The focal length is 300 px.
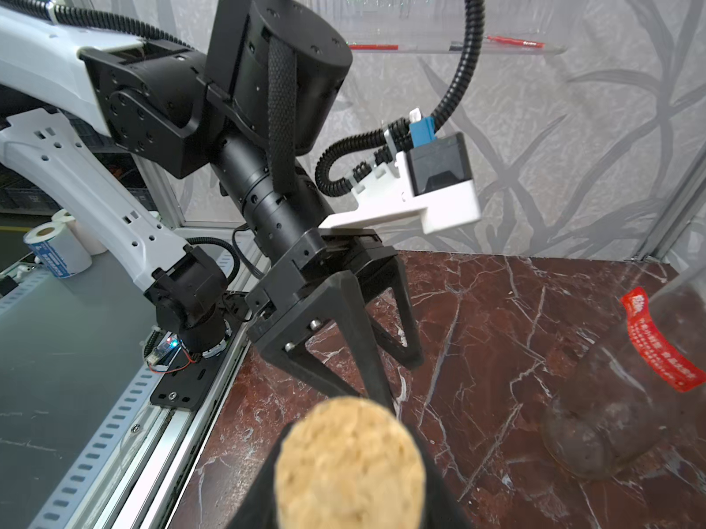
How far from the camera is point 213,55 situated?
0.560 ft

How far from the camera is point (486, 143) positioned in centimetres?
53.6

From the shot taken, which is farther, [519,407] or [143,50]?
[519,407]

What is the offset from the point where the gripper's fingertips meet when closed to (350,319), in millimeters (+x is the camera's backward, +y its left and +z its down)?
(-52, 0, -26)

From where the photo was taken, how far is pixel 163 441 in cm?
35.7

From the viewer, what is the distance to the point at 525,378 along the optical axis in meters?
0.400

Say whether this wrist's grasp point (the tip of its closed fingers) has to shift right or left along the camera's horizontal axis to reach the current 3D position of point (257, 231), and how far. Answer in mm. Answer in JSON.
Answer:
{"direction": "left", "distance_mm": 64}

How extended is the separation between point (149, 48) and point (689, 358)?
0.421 metres

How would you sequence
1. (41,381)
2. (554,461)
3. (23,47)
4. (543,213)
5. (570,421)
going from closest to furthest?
(23,47)
(570,421)
(554,461)
(41,381)
(543,213)

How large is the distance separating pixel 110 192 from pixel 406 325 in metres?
0.339

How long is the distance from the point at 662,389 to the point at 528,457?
0.530ft

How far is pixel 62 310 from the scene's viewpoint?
0.517 meters

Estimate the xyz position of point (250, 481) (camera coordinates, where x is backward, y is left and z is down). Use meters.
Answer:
(-0.069, 0.024, 0.048)

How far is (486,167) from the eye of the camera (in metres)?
0.561

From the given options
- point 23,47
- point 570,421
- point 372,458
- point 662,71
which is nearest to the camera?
point 372,458

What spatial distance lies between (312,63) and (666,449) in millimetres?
499

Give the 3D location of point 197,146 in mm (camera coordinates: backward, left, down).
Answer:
(-198, 105, -74)

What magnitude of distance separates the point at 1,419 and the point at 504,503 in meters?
0.621

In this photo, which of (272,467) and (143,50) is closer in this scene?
(272,467)

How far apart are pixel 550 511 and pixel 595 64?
1.817 feet

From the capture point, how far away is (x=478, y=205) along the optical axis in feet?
0.515

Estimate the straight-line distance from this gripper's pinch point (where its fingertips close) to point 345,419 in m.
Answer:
0.028

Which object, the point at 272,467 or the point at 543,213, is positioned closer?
the point at 272,467

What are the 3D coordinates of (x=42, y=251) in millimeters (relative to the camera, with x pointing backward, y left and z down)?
(-543, 583, -22)

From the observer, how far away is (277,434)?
1.179 feet

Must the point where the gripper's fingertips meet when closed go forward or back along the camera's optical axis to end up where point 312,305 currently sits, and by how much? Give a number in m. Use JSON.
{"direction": "forward", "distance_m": 0.052}

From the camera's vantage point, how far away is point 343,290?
144 millimetres
